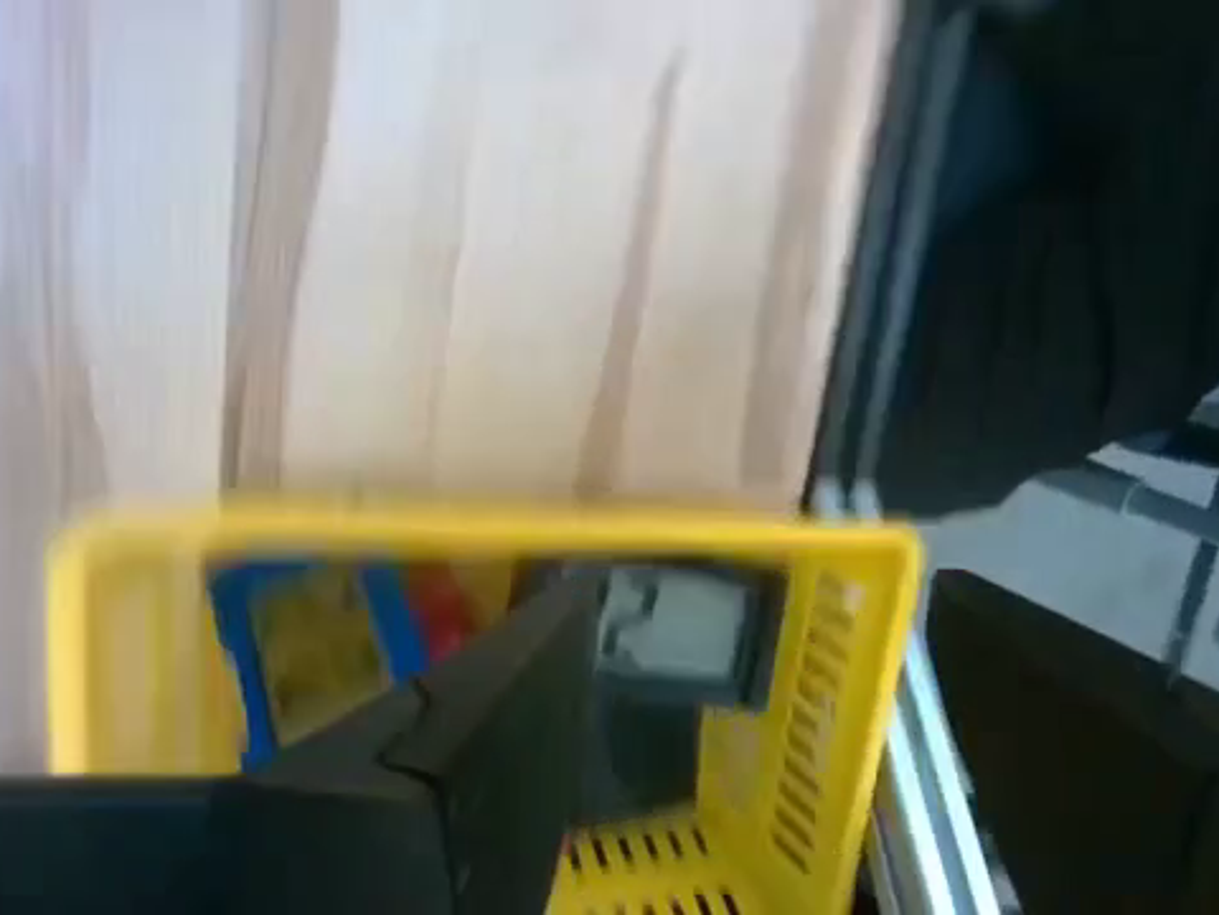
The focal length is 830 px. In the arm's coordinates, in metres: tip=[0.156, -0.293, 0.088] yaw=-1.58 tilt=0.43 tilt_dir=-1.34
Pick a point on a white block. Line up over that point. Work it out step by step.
White block: pixel (681, 623)
Going straight down, the gripper lands at: (563, 442)
Error right in the picture ~ 0.017 m
Error up in the picture ~ -0.038 m
Picture right, in the arm's axes = (cos(yaw), sin(yaw)) = (cos(-1.58), sin(-1.58)) = (-0.009, -1.000)
Picture up, in the arm's axes = (-sin(yaw), cos(yaw)) = (1.000, -0.009)
Move = error right * picture right + error up * picture up = 0.017 * (-0.009, -1.000) + (-0.038) * (1.000, -0.009) = (-0.038, -0.017) m
Target = tip + move = (0.156, -0.293) + (-0.038, -0.017) = (0.118, -0.310) m
Distance to move = sqrt((-0.038)**2 + (-0.017)**2) = 0.042 m
Already lined up (within 0.02 m)? 0.042 >= 0.02, so no
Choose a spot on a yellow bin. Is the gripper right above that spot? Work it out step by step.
Yellow bin: pixel (491, 540)
Going straight down, the gripper lands at: (563, 442)
Error right in the picture ~ -0.027 m
Error up in the picture ~ -0.005 m
Picture right, in the arm's axes = (cos(yaw), sin(yaw)) = (cos(-1.58), sin(-1.58)) = (-0.009, -1.000)
Picture up, in the arm's axes = (-sin(yaw), cos(yaw)) = (1.000, -0.009)
Move = error right * picture right + error up * picture up = -0.027 * (-0.009, -1.000) + (-0.005) * (1.000, -0.009) = (-0.005, 0.027) m
Target = tip + move = (0.156, -0.293) + (-0.005, 0.027) = (0.151, -0.266) m
Distance to move = sqrt((-0.005)**2 + 0.027**2) = 0.027 m
Lined up (within 0.02 m)? 0.027 >= 0.02, so no
